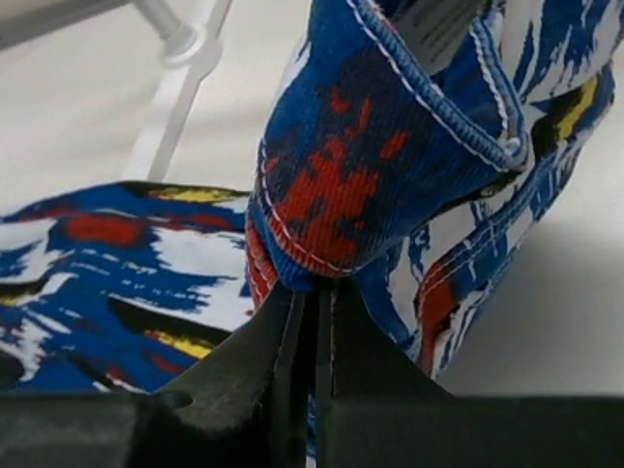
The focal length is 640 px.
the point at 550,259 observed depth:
0.37m
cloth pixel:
337,185
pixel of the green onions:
no green onions in this image
